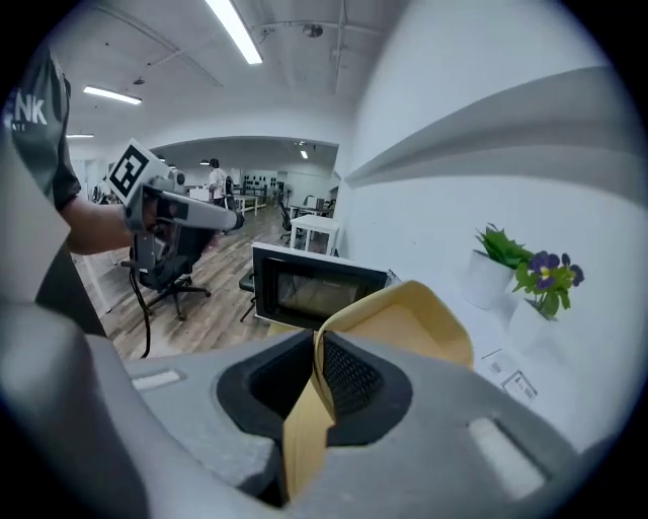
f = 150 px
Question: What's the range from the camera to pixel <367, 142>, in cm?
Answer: It's 130.3 centimetres away.

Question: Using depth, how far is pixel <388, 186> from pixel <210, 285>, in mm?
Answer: roughly 2166 millimetres

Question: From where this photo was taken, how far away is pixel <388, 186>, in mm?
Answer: Roughly 1157 millimetres.

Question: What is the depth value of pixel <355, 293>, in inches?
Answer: It's about 15.4 inches away.

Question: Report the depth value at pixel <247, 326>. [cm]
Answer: Approximately 124.7 centimetres.

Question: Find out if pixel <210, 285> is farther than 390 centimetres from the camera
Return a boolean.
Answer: False

